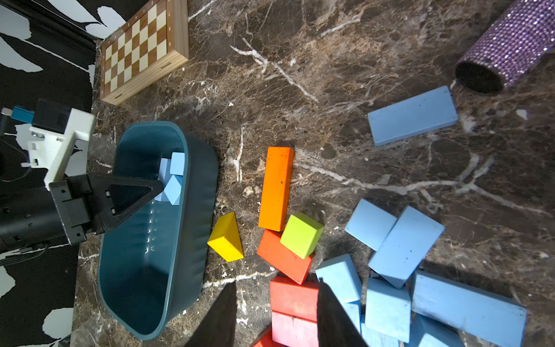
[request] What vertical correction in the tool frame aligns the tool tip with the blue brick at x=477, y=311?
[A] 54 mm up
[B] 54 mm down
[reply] [B]
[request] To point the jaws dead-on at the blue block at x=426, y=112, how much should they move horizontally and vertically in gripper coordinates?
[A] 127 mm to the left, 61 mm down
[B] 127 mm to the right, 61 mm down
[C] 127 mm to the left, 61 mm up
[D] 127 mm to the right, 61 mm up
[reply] [D]
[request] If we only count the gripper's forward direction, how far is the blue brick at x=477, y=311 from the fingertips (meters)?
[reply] 0.024 m
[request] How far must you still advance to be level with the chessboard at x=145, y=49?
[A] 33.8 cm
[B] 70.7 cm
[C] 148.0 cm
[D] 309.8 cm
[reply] [A]
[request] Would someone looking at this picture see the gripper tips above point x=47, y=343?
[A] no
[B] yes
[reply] [B]
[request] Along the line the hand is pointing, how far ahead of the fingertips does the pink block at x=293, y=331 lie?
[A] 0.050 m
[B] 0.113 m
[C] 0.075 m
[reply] [A]
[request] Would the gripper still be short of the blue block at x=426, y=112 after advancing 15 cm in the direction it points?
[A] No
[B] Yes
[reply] [A]
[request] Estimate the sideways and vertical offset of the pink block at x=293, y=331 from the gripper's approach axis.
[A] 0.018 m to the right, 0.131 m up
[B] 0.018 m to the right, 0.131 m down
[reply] [B]
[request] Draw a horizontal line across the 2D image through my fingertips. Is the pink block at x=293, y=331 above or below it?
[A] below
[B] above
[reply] [A]
